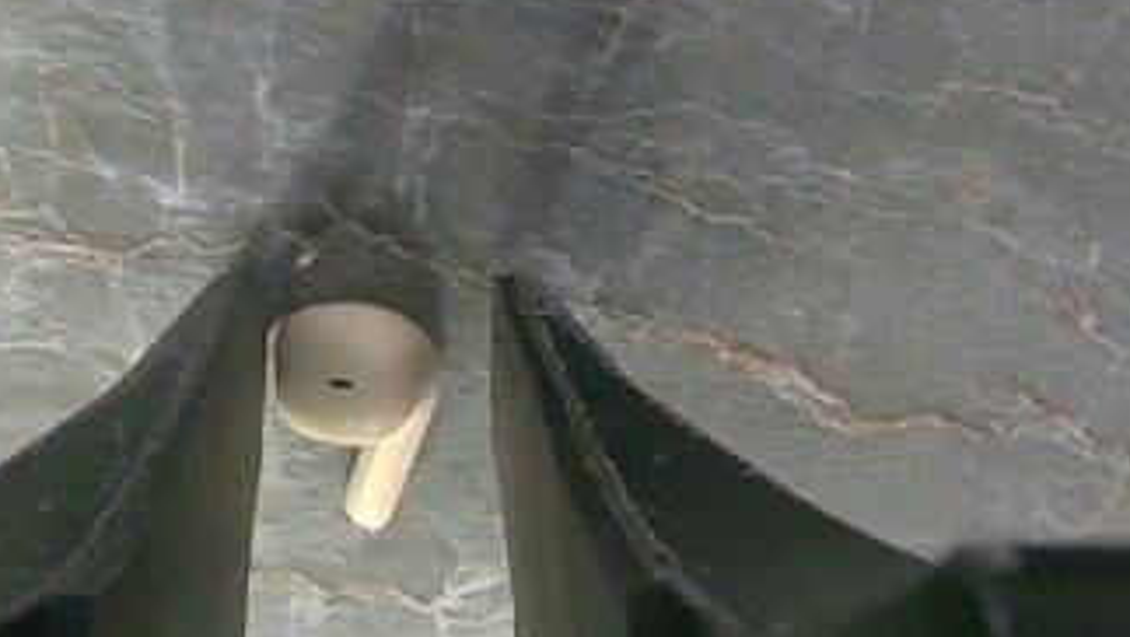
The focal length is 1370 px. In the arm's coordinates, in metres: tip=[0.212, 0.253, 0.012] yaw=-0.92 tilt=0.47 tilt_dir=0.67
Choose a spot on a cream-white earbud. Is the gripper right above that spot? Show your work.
Cream-white earbud: pixel (351, 376)
Going straight down, the gripper lands at: (378, 312)
Gap right in the image ≈ -0.003 m
Gap up in the image ≈ -0.005 m
Image right, in the arm's axes = (cos(yaw), sin(yaw)) = (cos(-0.92), sin(-0.92)) = (0.606, -0.796)
Image up, in the arm's axes = (-sin(yaw), cos(yaw)) = (0.796, 0.606)
Move = gap right × image right + gap up × image up = -0.003 × (0.606, -0.796) + (-0.005) × (0.796, 0.606) = (-0.006, -0.001) m
Goal = tip + move = (0.212, 0.253) + (-0.006, -0.001) = (0.206, 0.252) m
Length of the move = √((-0.006)² + (-0.001)²) = 0.006 m
Lined up (within 0.02 m)? 0.006 < 0.02, so yes
